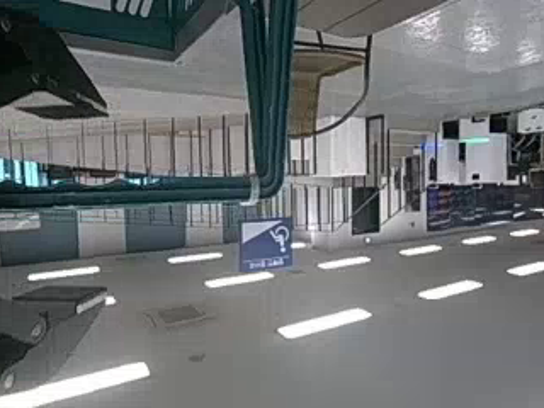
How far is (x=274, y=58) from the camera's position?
0.182 metres

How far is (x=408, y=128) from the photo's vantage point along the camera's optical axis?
6.191 metres

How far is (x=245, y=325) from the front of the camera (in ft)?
13.915

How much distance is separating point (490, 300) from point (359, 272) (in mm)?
1916

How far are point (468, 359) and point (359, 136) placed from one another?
3.242 meters

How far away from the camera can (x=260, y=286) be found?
5.481 m

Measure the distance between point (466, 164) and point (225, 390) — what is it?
16.263 ft

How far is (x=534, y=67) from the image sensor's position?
10.779ft

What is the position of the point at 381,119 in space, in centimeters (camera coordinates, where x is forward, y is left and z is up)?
(560.1, -164.9, 127.1)

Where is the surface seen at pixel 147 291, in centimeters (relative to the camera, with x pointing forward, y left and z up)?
(533.4, 182.6, -128.3)

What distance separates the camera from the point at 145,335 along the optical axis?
4.030m

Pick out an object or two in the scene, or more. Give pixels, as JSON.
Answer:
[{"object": "handle bar", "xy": [267, 102]}]

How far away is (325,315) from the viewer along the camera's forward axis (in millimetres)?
4462

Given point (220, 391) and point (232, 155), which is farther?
point (232, 155)

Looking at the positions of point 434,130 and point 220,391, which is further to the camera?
point 434,130

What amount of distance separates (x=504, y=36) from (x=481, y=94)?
1883mm

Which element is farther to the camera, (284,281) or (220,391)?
(284,281)

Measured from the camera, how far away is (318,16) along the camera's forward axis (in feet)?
1.906
